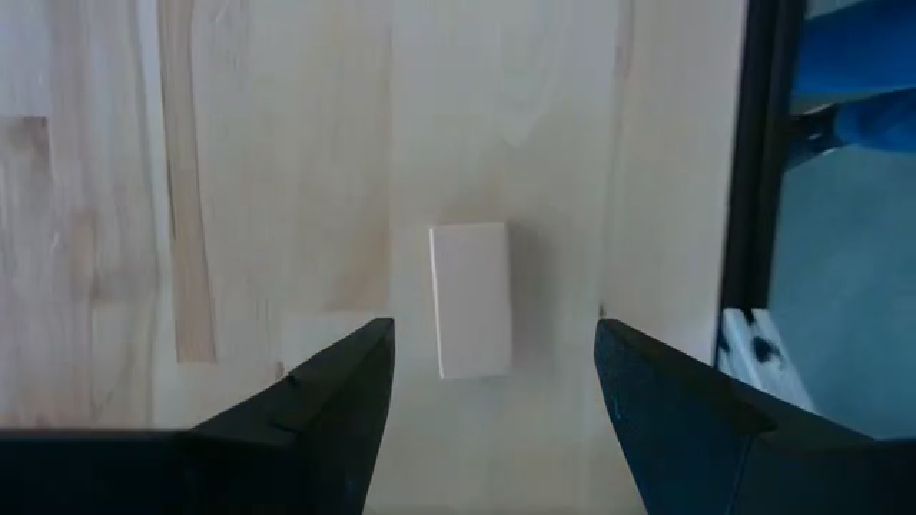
(1) In which direction and by how much should the end effector translate sideways to align with the plain wood block near column 468, row 248?
Solution: Estimate: 0.7 cm to the left.
(2) How far in front of the tool tip does the plain wood block near column 468, row 248 sit along the gripper's pointing direction, ignoring sideways offset?
Solution: Approx. 7.9 cm.
